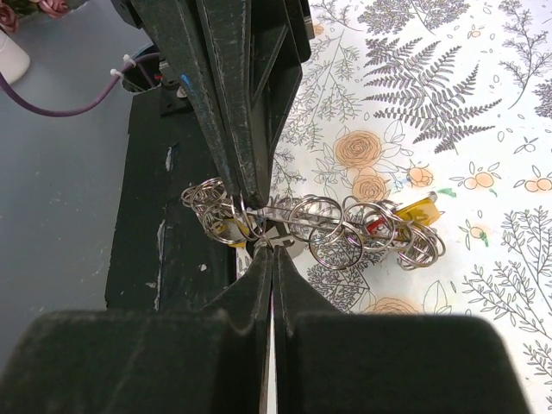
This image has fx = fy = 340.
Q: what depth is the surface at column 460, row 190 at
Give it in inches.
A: 9.8
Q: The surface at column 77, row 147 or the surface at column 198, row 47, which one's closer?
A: surface at column 198, row 47
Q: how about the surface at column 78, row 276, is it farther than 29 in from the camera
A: no
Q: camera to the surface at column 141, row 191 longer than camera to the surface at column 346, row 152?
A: yes
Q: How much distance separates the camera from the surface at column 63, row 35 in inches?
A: 22.2
